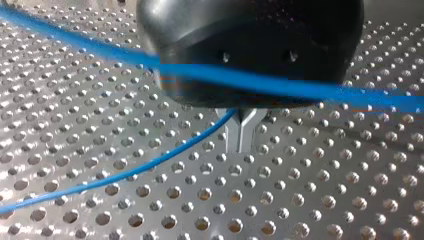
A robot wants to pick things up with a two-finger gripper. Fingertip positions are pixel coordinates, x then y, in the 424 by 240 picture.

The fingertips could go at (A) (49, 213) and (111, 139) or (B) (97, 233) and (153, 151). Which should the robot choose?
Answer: B

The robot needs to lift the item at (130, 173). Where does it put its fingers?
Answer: [[143, 149], [143, 223]]

